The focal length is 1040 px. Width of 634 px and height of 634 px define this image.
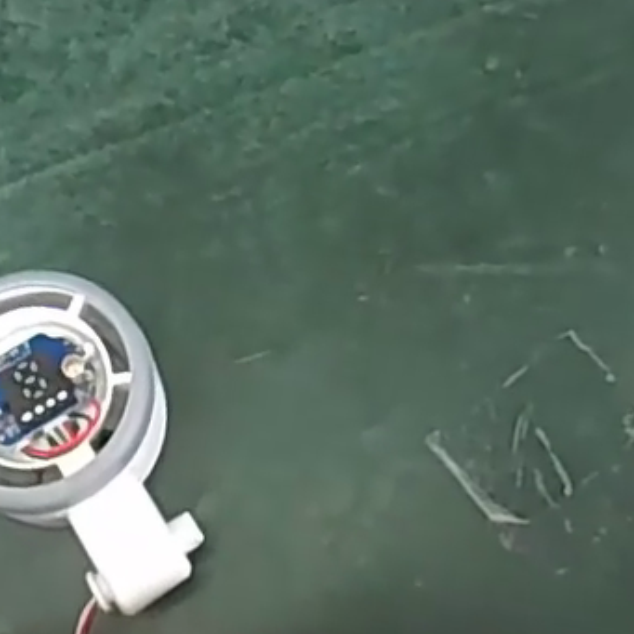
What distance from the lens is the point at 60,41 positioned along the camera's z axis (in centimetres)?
33.5

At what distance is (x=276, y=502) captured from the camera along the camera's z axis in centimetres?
30.5

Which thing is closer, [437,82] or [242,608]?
[242,608]

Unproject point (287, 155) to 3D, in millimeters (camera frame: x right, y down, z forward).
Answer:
(-10, -52, 329)

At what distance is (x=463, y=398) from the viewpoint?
0.312m

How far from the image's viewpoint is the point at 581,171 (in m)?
0.331

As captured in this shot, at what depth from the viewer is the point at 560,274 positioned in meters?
0.322

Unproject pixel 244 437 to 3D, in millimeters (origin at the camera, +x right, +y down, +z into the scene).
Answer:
(-22, 34, 308)

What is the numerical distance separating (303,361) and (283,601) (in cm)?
6.6

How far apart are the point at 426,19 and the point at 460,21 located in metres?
0.011

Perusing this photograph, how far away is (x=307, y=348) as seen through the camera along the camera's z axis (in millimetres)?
314

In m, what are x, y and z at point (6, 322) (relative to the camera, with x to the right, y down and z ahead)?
(-0.079, 0.001, 0.262)

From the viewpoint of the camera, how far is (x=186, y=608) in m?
0.297

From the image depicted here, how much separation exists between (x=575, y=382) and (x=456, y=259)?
49mm

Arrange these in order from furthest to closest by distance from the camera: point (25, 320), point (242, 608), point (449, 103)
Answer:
1. point (449, 103)
2. point (242, 608)
3. point (25, 320)

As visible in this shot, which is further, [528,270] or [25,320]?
[528,270]

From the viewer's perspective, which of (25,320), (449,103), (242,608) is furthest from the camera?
(449,103)

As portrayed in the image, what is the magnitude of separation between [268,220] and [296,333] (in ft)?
0.121

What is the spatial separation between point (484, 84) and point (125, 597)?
192 millimetres

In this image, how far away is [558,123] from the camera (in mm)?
335

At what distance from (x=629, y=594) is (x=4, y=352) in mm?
178

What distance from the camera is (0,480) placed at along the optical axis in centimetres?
25.2
